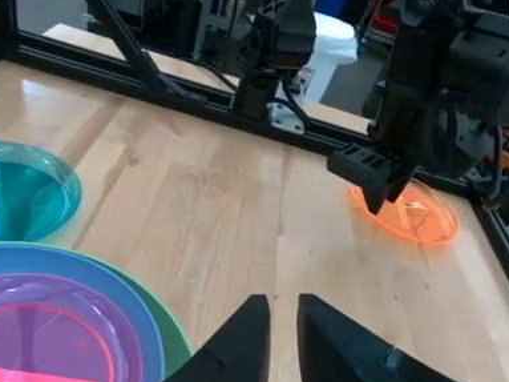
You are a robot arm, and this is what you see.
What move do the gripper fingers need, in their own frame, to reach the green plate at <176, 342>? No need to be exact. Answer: 0.05m left, 0.11m down and 0.15m forward
